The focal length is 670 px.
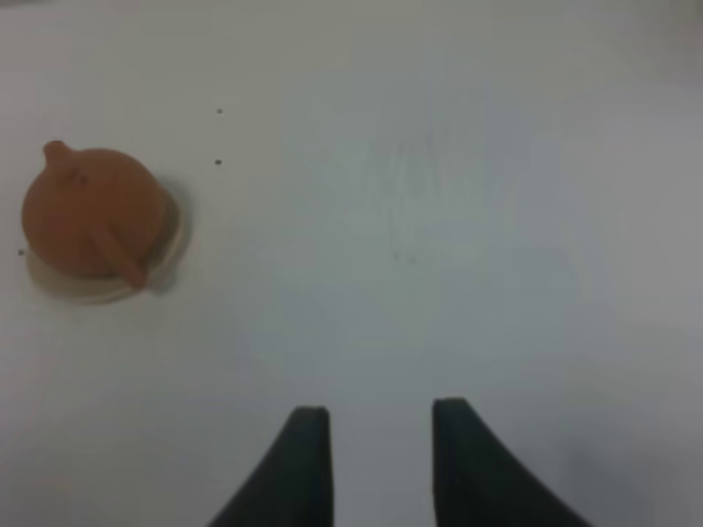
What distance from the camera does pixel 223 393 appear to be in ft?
1.33

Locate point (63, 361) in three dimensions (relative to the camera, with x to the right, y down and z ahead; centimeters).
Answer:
(-18.1, 6.1, 42.2)

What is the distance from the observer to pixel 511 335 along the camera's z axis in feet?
1.39

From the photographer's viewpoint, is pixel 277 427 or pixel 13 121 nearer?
pixel 277 427

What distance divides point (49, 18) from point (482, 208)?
1.498ft

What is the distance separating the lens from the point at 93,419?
0.40m

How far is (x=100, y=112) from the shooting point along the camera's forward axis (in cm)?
56.0

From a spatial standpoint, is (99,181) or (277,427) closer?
(277,427)

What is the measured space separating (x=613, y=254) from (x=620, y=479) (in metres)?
0.16

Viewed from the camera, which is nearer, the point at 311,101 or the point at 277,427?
the point at 277,427

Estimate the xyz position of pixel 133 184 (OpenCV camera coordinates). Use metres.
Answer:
(-0.150, -0.054, 0.457)

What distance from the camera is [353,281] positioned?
1.485ft

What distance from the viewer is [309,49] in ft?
1.99

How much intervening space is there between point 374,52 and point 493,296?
0.28 m

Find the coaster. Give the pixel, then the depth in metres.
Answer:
[69,286], 0.457 metres

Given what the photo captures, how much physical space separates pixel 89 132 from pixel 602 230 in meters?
0.40

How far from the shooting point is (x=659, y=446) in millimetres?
379

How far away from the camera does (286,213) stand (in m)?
0.49
